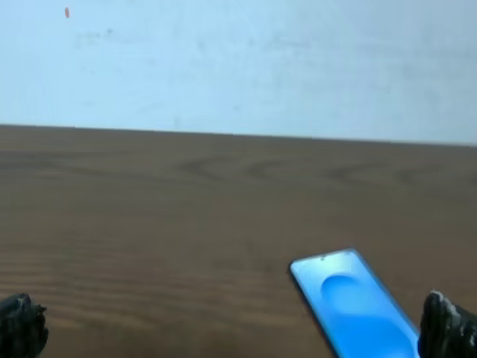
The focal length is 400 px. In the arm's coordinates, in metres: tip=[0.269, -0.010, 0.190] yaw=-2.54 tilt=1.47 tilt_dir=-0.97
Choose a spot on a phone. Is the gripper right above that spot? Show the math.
Phone: at (369, 328)
Going straight down, the gripper lands: below the picture
Error right in the picture ≈ 0.116 m
Error up in the picture ≈ 0.152 m
Picture right, in the arm's axes = (cos(yaw), sin(yaw)) = (cos(-2.54), sin(-2.54)) = (-0.824, -0.566)
Picture up, in the arm's axes = (-sin(yaw), cos(yaw)) = (0.566, -0.824)
Move = error right × picture right + error up × picture up = 0.116 × (-0.824, -0.566) + 0.152 × (0.566, -0.824) = (-0.010, -0.191) m
Target = tip + move = (0.269, -0.010) + (-0.010, -0.191) = (0.259, -0.201) m
Distance to move = √((-0.010)² + (-0.191)²) = 0.191 m
Lined up (within 0.02 m)? 0.191 ≥ 0.02, so no
